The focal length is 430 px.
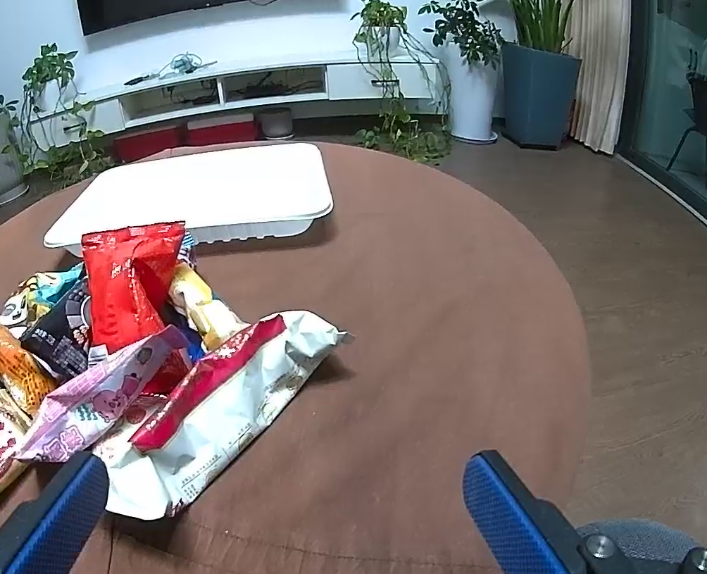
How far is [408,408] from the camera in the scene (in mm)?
227

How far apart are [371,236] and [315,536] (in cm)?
26.8

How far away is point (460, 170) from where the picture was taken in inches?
74.93

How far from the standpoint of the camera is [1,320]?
0.246 meters

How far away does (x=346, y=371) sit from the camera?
25.0cm

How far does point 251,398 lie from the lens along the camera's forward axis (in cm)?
21.0

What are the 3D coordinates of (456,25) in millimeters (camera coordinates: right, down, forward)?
(567, -1323, 1851)

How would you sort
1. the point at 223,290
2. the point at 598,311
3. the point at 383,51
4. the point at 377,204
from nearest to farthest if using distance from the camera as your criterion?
the point at 223,290
the point at 377,204
the point at 598,311
the point at 383,51

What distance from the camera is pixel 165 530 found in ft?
0.532

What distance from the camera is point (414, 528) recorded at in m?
0.170

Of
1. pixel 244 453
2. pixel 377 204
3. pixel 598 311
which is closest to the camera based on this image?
pixel 244 453

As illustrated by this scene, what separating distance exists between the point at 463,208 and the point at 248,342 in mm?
296

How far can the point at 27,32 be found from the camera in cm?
152.3

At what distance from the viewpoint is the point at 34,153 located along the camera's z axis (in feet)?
5.746

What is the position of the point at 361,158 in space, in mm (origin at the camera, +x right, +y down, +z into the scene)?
(14, -171, 558)

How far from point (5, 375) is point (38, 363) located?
2.7cm

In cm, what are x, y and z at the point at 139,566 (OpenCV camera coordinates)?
(-9.3, 12.5, 14.5)

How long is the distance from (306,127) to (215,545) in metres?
2.354

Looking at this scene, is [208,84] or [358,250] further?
[208,84]

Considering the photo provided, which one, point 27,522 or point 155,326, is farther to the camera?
point 155,326

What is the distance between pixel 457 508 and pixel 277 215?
27.0 cm

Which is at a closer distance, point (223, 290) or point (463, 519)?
point (463, 519)

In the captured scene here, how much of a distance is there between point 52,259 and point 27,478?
0.913 feet
